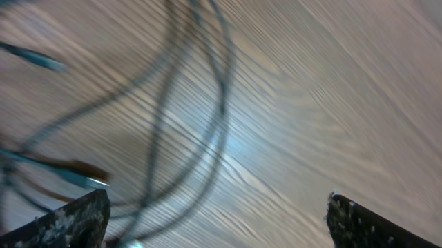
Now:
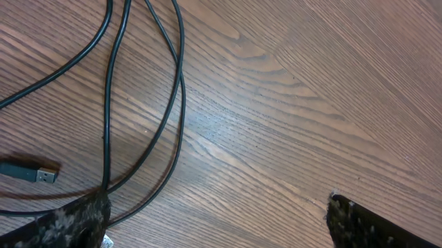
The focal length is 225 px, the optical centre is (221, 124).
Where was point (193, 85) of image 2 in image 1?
[235, 114]
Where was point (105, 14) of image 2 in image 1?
[166, 43]
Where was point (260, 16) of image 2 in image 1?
[301, 56]
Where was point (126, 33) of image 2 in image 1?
[183, 62]
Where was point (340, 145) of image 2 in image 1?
[363, 183]
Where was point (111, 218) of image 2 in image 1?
[147, 232]
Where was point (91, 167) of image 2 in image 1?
[135, 180]
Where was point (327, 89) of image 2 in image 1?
[355, 128]
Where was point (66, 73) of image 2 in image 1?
[127, 93]
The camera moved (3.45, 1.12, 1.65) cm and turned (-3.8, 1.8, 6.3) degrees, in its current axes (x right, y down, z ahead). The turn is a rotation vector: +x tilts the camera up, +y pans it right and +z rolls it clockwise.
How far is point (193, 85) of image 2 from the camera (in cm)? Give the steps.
Match in image 1: (235, 114)
Lens distortion: small
Without the rotation = (235, 114) rotated by (3.8, -1.8, -6.3) degrees = (226, 98)
Parallax in x = 226 - 193 = 33 px
Pixels from centre = 226 - 221 = 5 px
Depth = (focal length · move right - pixels from centre · move ahead) / parallax = (225 · 3.45 - 5 · 1.65) / 33 = (776.25 - 8.25) / 33 = 768 / 33 = 23.3 cm
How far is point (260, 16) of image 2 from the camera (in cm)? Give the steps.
Match in image 1: (301, 56)
Lens distortion: small
Without the rotation = (301, 56) rotated by (3.8, -1.8, -6.3) degrees = (286, 32)
Parallax in x = 286 - 260 = 26 px
Pixels from centre = 286 - 221 = 65 px
Depth = (focal length · move right - pixels from centre · move ahead) / parallax = (225 · 3.45 - 65 · 1.65) / 26 = (776.25 - 107.25) / 26 = 669 / 26 = 25.7 cm
